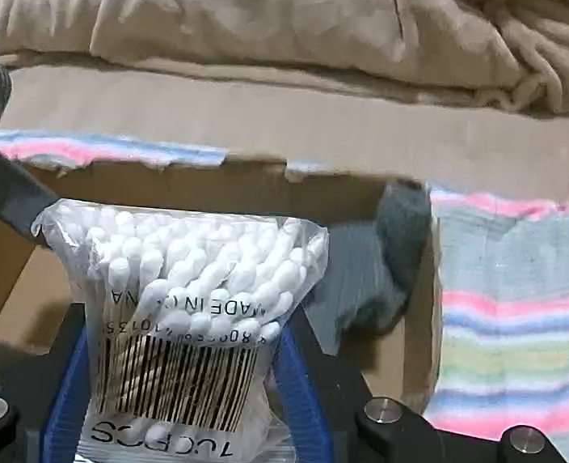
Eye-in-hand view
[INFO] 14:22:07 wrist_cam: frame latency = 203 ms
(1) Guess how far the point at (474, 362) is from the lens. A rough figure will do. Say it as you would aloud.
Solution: twenty-five centimetres
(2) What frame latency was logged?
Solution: 203 ms
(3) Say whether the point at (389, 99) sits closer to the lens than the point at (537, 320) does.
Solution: no
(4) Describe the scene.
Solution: A gripper with black and blue fingers is at a clear plastic bag of white-tipped cotton swabs. Behind it is an open cardboard box with a dark grey item inside. The box sits on a striped cloth, with beige fabric in the background.
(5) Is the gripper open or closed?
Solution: Partly open, around the bag
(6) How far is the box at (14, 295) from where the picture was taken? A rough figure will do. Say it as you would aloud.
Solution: twenty-nine centimetres
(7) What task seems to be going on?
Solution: The gripper seems to be moving a bag of cotton swabs into or out of a cardboard box.
